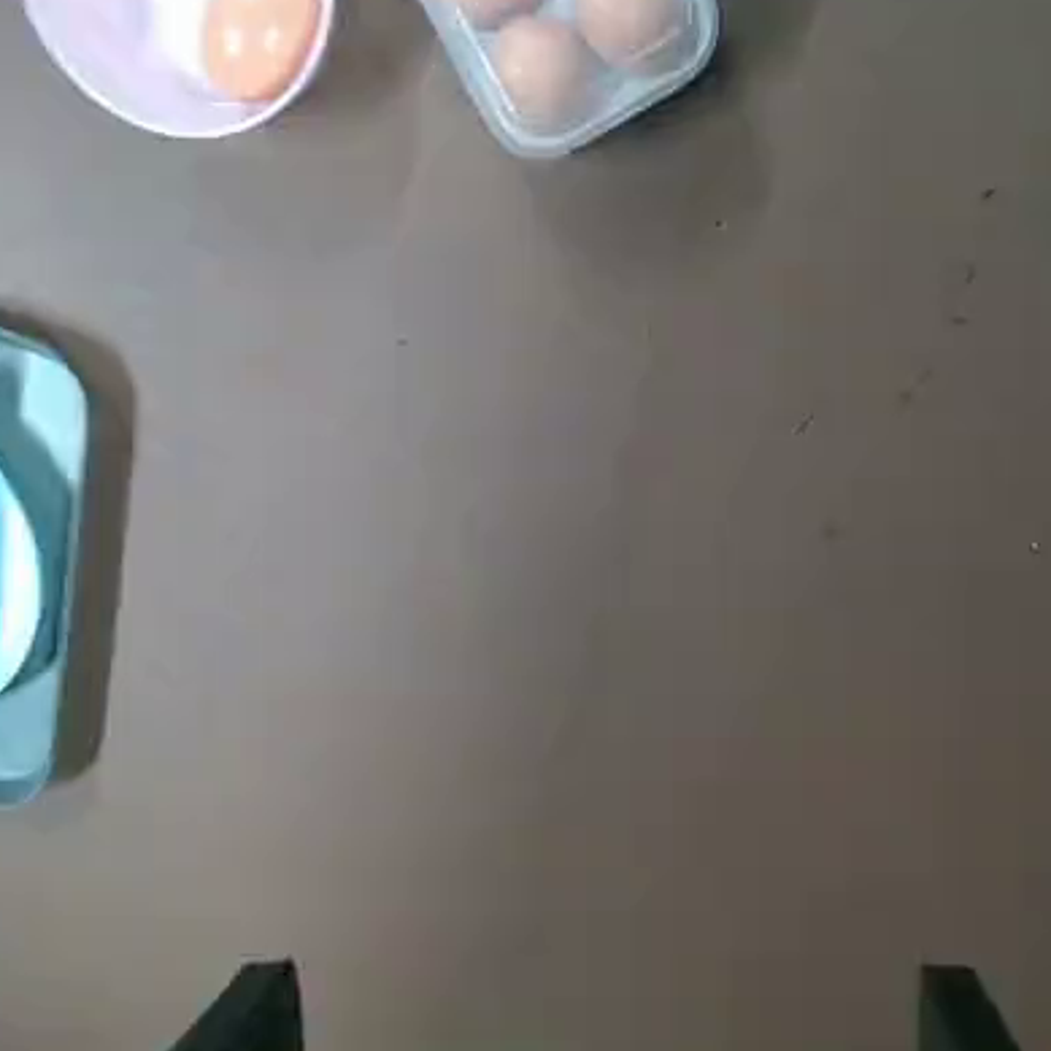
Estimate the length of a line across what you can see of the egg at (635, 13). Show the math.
Actual span ≈ 4.0 cm
Endpoints: (579, 13), (684, 13)
Span in the image = 684 - 579 = 105 px
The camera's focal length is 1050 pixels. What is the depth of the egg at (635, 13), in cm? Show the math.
Distance from the camera = focal length × actual span / span in the image = 1050 × 4.0 / 105 = 40.0 cm
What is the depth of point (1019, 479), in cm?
51.1
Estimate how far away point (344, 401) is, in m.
0.492
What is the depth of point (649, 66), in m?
0.404
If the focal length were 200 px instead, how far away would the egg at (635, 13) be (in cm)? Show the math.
Distance from the camera = focal length × actual span / span in the image = 200 × 4.0 / 105 = 7.6 cm
